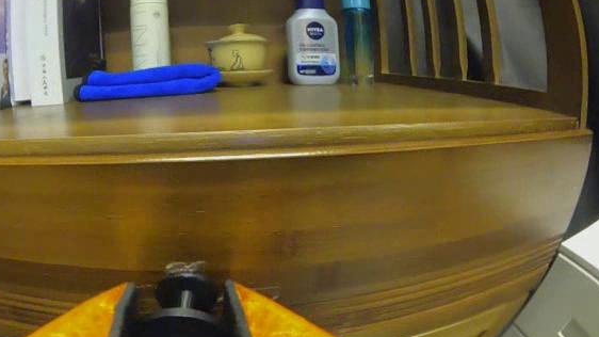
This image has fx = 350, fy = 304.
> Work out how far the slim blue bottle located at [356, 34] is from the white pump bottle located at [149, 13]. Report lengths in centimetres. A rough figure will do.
25
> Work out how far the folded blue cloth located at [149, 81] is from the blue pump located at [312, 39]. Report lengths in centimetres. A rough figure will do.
20
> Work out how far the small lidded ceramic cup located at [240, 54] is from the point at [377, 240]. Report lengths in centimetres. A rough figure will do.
29
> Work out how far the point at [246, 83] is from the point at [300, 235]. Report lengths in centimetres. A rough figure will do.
29
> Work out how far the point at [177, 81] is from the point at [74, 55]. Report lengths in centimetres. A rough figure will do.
12
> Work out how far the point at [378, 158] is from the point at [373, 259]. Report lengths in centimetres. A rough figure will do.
6
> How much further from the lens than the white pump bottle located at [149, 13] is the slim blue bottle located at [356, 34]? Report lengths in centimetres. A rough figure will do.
9
